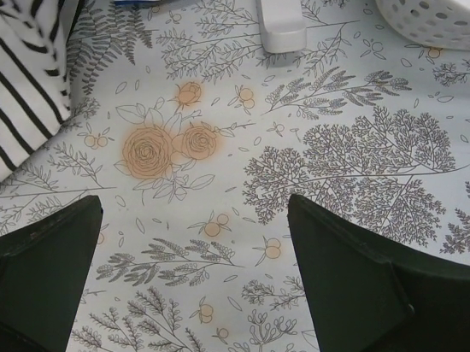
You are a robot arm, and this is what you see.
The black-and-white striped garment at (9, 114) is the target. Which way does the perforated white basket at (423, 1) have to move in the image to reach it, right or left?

left

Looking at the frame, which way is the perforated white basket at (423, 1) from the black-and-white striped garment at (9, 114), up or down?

up

